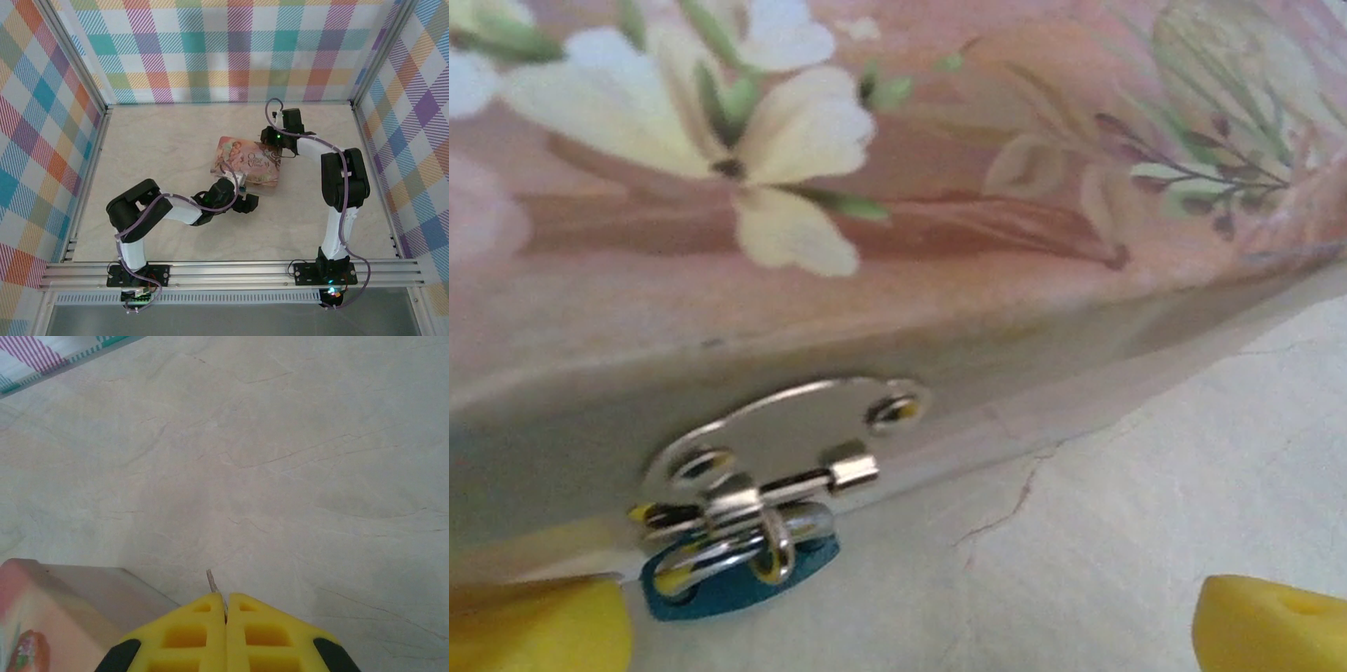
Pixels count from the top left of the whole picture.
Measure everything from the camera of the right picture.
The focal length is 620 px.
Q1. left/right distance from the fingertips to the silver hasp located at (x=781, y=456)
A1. Compared with the fingertips, the silver hasp located at (x=781, y=456) sits off to the side by 1.4 cm to the left.

